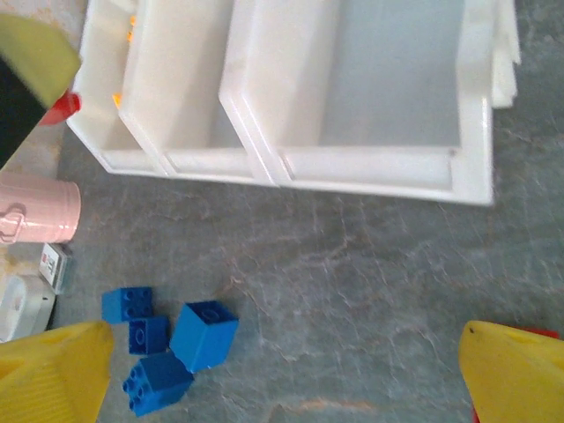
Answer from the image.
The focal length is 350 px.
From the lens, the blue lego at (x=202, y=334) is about 244 mm away.
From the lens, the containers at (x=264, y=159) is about 207 mm away.
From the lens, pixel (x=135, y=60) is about 258 mm away.
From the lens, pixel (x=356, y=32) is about 230 mm away.
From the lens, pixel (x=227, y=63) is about 188 mm away.
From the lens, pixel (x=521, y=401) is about 71 mm away.
